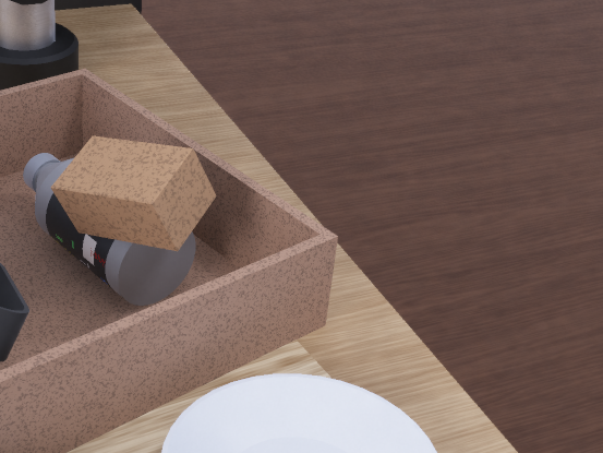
distance from point (x=233, y=341) to the box located at (x=135, y=191)?
A: 0.197 metres B: 0.115 metres
Answer:
B
What's the 3D distance point (x=38, y=38) to point (x=226, y=253)?
A: 1.316 metres B: 0.830 metres C: 0.330 metres D: 0.523 metres
Answer:
C
What's the depth to the box located at (x=135, y=191)?
A: 0.339 metres B: 0.712 metres
Answer:
B
Point (x=107, y=436) — depth?
A: 1.400 metres B: 0.686 metres C: 0.336 metres
Answer:
B
How far is point (x=97, y=296) away from point (x=193, y=132)?
A: 0.262 metres B: 0.151 metres C: 0.455 metres D: 0.087 metres
Answer:
A
What's the range from the camera to point (x=38, y=38)?
A: 2.585 metres B: 1.044 metres C: 1.642 metres
Answer:
B
How far does the camera sit from point (x=97, y=296)?
A: 1.174 metres B: 0.797 metres
Answer:
B
